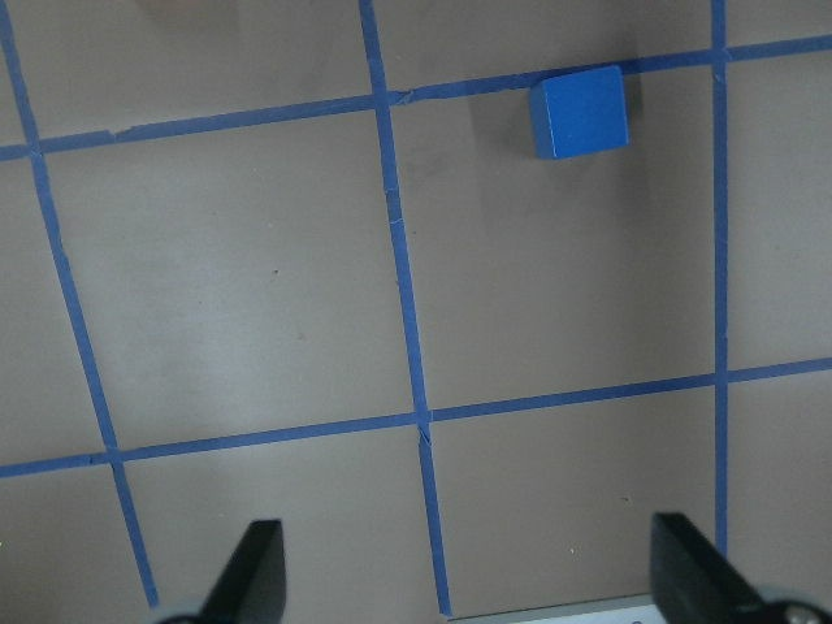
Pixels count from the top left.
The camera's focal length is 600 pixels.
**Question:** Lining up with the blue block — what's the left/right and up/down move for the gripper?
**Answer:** right: 8.8 cm, up: 16.5 cm

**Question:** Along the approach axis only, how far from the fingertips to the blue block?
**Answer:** about 23.3 cm

